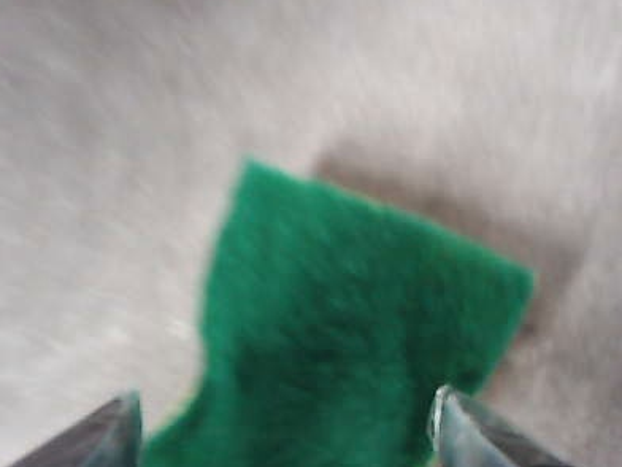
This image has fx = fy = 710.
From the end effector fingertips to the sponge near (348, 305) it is 0.04 m.
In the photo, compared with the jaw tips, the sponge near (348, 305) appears higher.
